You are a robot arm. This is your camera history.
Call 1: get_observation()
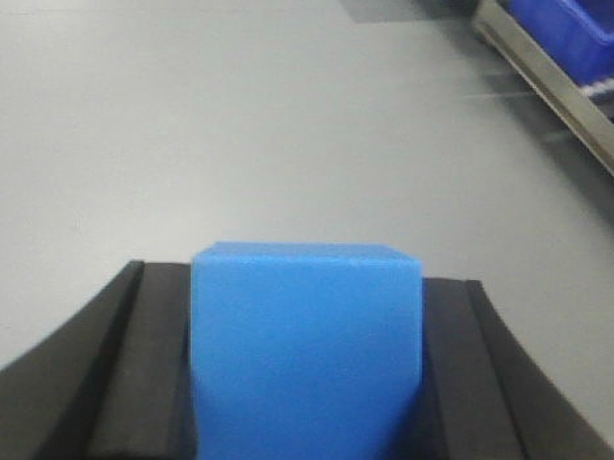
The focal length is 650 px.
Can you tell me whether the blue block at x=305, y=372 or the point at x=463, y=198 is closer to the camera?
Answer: blue block at x=305, y=372
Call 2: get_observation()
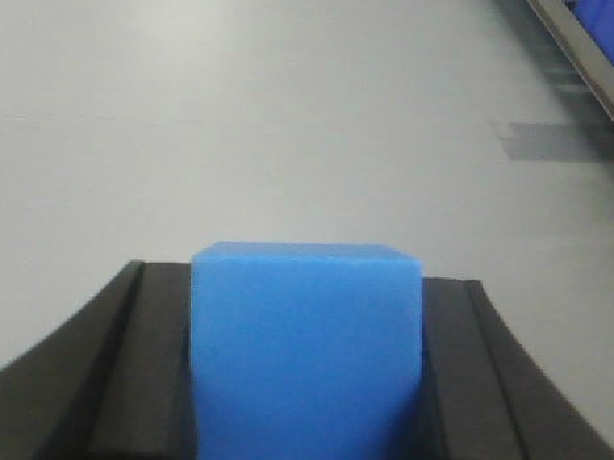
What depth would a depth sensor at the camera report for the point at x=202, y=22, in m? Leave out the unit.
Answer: 1.758
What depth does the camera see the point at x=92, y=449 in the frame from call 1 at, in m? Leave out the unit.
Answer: 0.081
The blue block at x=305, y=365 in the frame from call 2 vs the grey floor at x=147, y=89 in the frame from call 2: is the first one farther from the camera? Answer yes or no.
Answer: no
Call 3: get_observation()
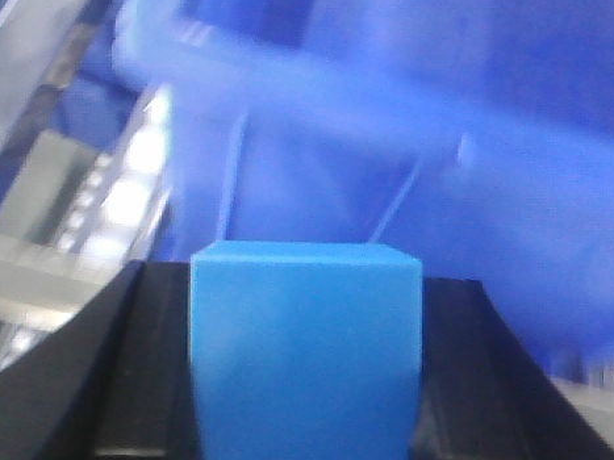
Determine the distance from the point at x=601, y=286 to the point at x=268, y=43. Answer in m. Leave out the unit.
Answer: 0.266
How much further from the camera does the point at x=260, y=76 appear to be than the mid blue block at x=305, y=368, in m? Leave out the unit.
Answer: 0.103
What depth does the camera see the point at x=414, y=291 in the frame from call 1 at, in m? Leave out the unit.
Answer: 0.100
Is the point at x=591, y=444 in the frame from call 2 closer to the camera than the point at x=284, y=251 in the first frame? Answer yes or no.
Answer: yes
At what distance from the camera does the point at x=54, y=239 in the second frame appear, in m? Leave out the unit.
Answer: 1.238
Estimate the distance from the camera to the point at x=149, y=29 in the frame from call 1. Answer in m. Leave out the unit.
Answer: 1.544
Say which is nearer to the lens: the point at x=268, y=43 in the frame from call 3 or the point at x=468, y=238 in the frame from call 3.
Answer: point at x=468, y=238 in the frame from call 3
